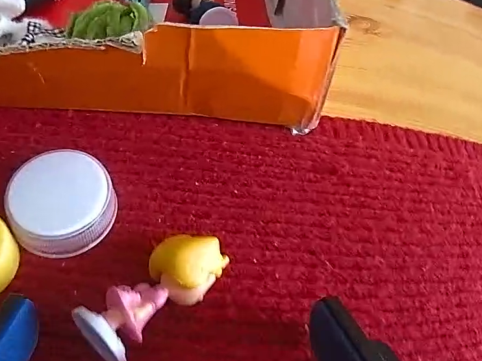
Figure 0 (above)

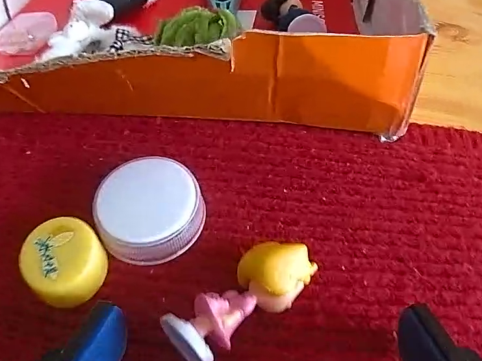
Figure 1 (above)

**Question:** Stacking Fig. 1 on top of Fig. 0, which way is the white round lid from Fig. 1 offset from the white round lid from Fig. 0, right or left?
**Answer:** right

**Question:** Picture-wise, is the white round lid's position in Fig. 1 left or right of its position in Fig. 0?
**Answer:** right

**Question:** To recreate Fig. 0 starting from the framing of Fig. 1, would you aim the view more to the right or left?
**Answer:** right

